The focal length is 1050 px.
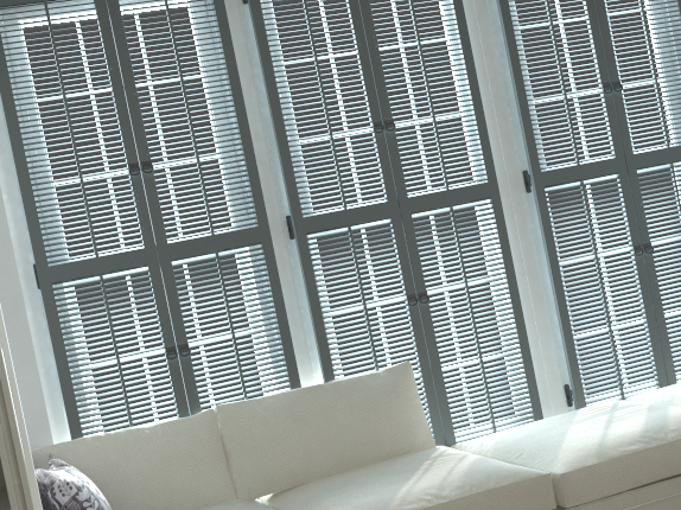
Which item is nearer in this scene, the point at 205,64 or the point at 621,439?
the point at 621,439

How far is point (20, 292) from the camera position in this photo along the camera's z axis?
3.59m

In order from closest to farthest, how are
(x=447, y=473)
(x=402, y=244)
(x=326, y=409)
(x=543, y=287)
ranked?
(x=447, y=473), (x=326, y=409), (x=402, y=244), (x=543, y=287)

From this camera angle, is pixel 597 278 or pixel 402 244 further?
pixel 597 278

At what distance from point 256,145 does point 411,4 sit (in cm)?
83

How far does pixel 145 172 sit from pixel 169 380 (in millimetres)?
750

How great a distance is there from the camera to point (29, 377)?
3.58 metres

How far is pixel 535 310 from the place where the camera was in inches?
170

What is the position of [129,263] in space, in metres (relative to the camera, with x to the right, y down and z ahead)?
(-0.75, 0.03, 3.70)

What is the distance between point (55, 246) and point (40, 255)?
10 cm

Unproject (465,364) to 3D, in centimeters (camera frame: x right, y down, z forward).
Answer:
(48, 43, 414)

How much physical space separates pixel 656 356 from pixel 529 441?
0.94 meters

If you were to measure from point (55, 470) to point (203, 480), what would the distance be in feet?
2.02

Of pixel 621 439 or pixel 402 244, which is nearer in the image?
pixel 621 439

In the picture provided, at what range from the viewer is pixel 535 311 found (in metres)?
4.32

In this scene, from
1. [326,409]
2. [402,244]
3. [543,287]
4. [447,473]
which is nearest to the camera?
[447,473]

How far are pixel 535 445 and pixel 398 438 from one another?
19.1 inches

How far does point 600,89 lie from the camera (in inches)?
174

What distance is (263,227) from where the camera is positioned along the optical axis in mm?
3884

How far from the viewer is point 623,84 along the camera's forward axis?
14.6 feet

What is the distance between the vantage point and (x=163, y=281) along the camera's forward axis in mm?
3757

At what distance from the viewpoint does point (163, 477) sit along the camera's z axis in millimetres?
3557

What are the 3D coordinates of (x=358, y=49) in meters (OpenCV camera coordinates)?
(0.07, -0.78, 4.05)
